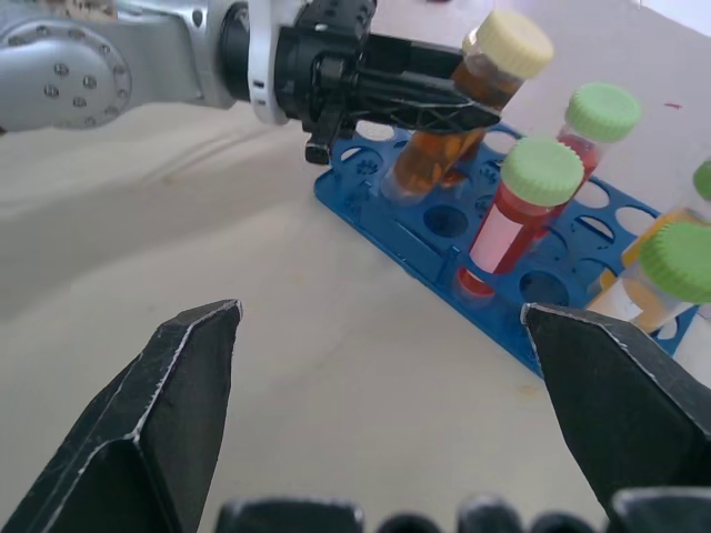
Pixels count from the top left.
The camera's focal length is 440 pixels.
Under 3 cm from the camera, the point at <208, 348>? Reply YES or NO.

NO

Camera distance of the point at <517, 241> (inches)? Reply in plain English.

From the viewpoint of this photo, the point at <517, 241> is 8.8 in away.

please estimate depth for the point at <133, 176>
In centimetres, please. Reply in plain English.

The range from the camera to the point at <133, 176> is 30.6 cm.

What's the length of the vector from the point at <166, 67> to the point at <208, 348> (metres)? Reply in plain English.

Straight-line distance, the point at <166, 67> to the point at <208, 348>: 0.193 m.

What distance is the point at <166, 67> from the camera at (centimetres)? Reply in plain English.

The point at <166, 67> appears at a camera distance of 21.9 cm.

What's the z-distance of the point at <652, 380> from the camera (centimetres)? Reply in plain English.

Relative to the camera, the point at <652, 380> sits at a depth of 6.4 cm.

